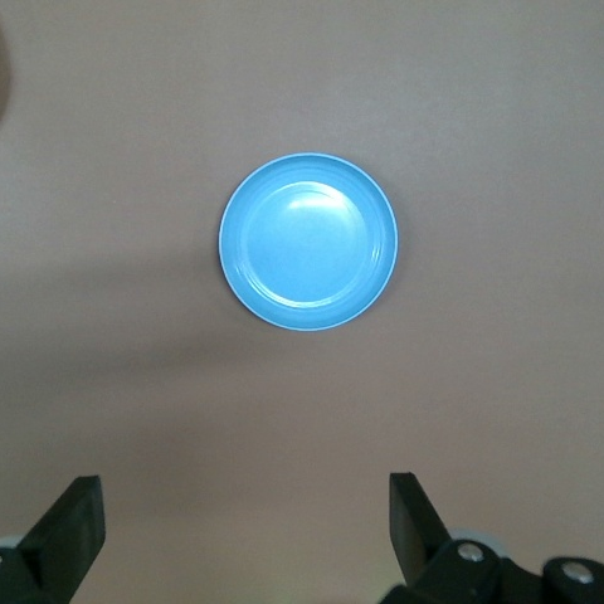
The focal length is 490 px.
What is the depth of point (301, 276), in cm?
56.6
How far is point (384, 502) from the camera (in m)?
0.636
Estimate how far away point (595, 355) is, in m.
0.587
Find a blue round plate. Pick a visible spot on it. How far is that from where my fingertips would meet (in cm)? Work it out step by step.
Where the fingertips would meet: pixel (247, 481), depth ≈ 16.4 cm
Blue round plate: pixel (308, 242), depth ≈ 55.8 cm
Forward = object depth − fingertip depth = 55.8 − 16.4 = 39.4 cm
Right of the fingertips ≈ 4.4 cm
Down from the fingertips ≈ -13.1 cm
Total distance = √(forward² + right² + down²) = √(39.4² + 4.4² + (-13.1)²) = 41.8 cm
